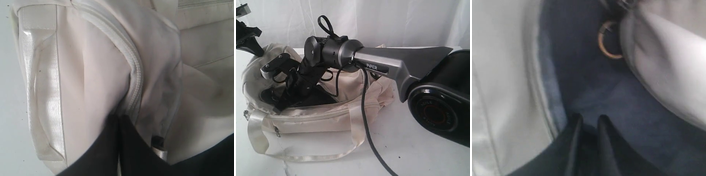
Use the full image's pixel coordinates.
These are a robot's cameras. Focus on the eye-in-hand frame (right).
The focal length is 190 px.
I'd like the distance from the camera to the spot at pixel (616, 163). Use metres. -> 0.071 metres
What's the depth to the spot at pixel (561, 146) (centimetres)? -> 8.2 centimetres
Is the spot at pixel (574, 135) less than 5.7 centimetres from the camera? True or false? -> false
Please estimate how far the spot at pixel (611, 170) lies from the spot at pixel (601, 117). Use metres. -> 0.045 metres
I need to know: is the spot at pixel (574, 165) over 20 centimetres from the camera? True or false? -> false
